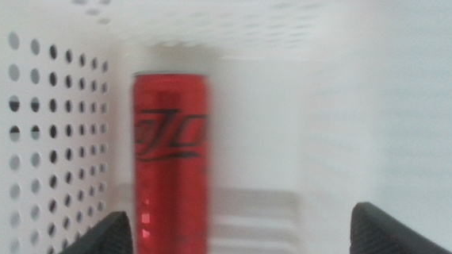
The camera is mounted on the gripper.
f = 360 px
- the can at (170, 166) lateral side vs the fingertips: Left
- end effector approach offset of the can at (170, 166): 112 mm
